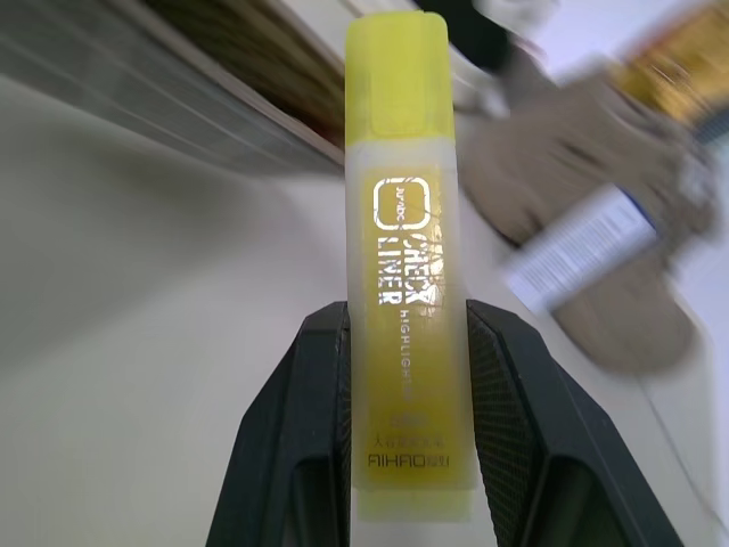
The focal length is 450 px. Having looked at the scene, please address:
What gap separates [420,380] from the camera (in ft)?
0.28

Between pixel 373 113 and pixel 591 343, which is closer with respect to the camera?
pixel 373 113

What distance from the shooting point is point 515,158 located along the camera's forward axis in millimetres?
342

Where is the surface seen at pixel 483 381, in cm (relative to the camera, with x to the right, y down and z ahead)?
(2.2, 1.9, 8.1)

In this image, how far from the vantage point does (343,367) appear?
0.249ft

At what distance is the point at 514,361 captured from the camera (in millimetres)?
70

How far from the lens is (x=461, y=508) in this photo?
84mm

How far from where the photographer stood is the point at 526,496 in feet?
0.20

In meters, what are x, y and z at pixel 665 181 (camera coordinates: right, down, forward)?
(0.215, -0.064, 0.316)

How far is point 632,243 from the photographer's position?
1.106 ft

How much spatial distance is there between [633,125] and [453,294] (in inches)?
12.16

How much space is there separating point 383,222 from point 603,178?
0.946 ft

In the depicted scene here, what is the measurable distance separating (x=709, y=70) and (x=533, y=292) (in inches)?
10.99

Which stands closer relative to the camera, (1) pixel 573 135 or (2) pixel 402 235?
(2) pixel 402 235

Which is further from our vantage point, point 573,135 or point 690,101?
point 690,101

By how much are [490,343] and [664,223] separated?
33.6 centimetres

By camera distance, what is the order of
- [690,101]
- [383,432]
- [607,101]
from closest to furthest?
[383,432] → [607,101] → [690,101]

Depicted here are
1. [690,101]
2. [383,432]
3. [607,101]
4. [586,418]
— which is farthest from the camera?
[690,101]

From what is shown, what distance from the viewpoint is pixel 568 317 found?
0.37 m

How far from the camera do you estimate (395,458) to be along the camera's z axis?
85 mm

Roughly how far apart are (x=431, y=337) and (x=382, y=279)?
0.049 feet

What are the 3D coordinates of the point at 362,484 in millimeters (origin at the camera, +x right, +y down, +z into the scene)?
(1, 40, 85)
